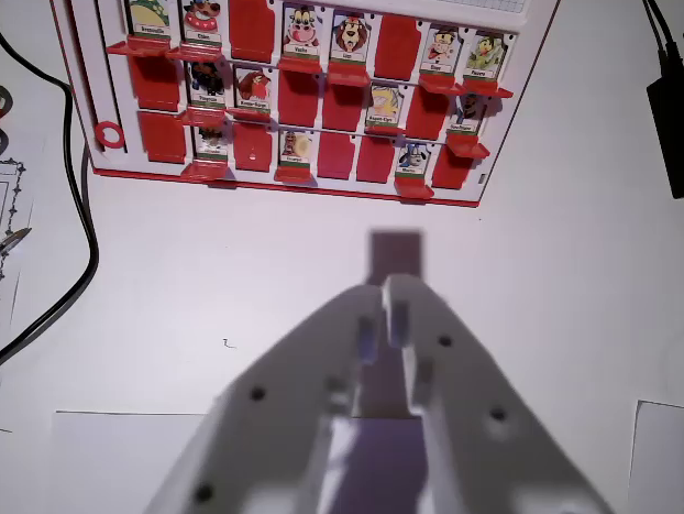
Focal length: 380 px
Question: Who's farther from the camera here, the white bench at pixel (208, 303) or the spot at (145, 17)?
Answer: white bench at pixel (208, 303)

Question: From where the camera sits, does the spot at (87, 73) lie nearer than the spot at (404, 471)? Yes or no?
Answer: Yes

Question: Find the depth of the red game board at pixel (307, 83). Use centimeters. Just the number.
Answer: 25.8

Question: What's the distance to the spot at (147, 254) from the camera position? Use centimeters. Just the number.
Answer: 29.3

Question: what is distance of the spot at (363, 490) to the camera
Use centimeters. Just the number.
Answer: 29.0

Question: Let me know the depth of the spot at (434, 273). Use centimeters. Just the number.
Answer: 32.3

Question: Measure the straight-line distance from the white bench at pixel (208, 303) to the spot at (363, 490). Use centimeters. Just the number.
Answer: 18.2

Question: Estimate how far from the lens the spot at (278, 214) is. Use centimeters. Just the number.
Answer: 31.1

